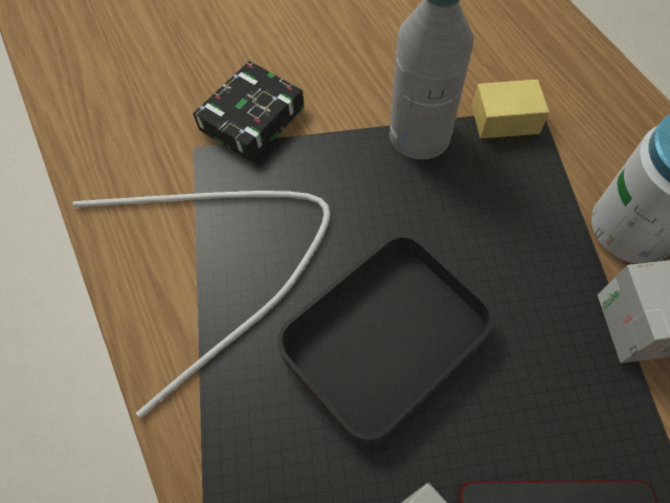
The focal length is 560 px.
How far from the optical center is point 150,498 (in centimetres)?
132.0

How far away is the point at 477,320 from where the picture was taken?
496mm

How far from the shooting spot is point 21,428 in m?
1.403

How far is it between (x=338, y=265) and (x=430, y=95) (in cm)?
17.5

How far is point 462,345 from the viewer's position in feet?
1.595

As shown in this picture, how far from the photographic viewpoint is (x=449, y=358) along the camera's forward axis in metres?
0.481

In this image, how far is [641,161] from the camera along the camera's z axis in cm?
43.9

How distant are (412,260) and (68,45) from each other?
0.474 meters

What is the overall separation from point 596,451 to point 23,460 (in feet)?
4.461

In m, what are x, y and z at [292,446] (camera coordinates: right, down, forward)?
(-0.034, 0.158, 0.456)

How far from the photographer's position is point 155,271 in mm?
532

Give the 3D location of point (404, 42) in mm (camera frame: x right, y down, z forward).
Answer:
(59, -176, 471)

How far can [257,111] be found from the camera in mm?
580

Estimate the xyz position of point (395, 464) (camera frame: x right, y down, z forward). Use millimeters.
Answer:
(48, 170, 447)

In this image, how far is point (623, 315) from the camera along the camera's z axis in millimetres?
462

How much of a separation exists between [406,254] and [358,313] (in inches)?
2.96

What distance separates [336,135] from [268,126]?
0.239 ft
